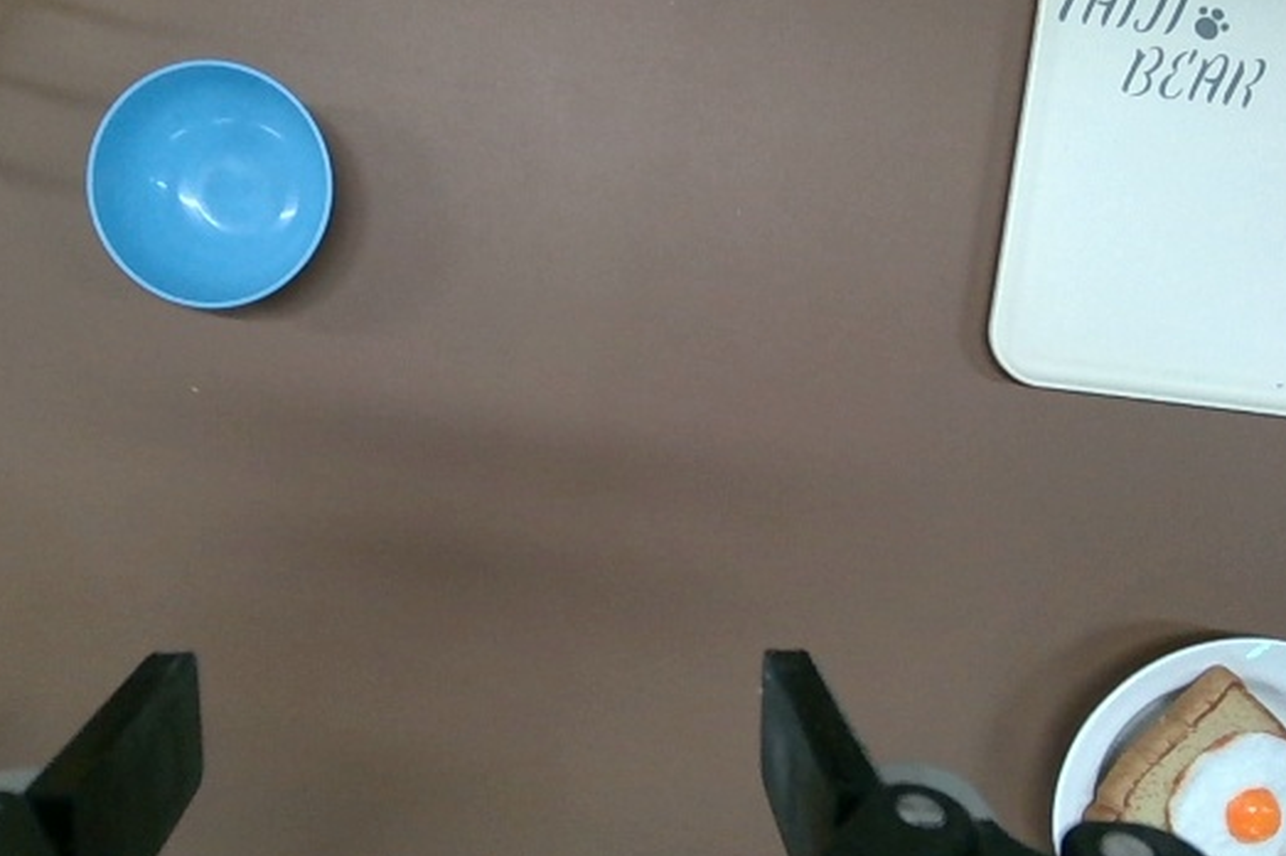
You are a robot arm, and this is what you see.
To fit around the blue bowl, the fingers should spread 5.2 inches.
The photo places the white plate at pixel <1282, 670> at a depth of 21.8 inches.
